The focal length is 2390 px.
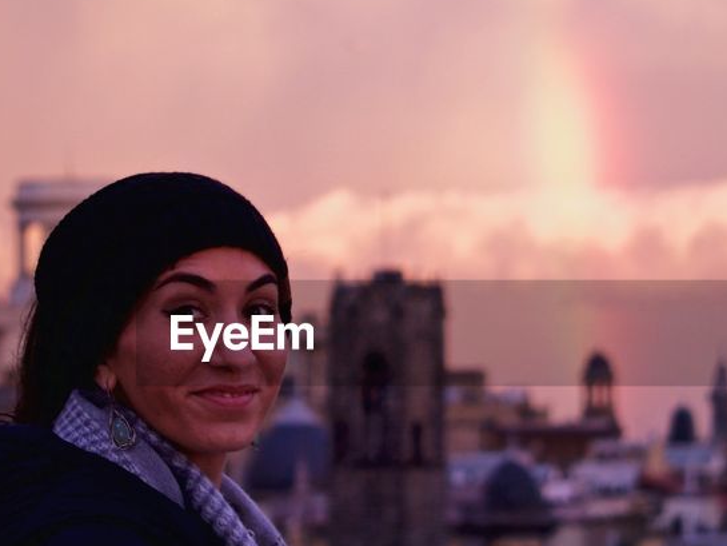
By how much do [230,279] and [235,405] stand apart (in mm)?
156

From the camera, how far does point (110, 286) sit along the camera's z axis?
113 inches

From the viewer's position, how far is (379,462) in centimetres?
7194

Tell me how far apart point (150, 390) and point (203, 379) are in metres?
0.07

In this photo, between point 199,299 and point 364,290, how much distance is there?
67.1 metres

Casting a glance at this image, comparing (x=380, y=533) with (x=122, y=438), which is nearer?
(x=122, y=438)

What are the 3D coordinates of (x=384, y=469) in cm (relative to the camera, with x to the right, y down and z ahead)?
(64, 591, 7194)

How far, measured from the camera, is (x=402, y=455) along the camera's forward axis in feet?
235

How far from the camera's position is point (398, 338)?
234ft

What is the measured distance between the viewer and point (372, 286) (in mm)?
69826

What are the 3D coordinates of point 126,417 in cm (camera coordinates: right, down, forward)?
(-29, 17, 287)

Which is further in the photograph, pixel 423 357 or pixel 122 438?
pixel 423 357

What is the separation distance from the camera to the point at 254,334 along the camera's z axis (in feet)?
9.52

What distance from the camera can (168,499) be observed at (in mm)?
2782

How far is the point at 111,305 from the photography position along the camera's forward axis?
289 centimetres

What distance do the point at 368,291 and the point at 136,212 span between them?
67.1m

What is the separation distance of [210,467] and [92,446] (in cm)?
21

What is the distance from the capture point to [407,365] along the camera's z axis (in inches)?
2813

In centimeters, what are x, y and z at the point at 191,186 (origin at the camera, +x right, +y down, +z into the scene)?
(-21, -10, 289)

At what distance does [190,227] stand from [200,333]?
127 millimetres
